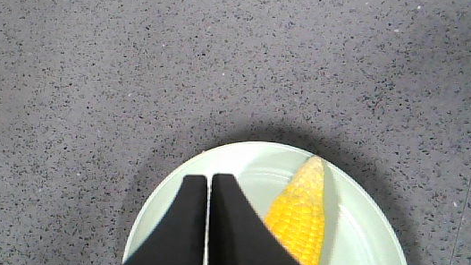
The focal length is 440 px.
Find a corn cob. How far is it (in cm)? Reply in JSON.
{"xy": [294, 219], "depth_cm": 29.3}
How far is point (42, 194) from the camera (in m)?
0.380
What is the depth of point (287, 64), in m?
0.367
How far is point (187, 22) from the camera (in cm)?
39.8
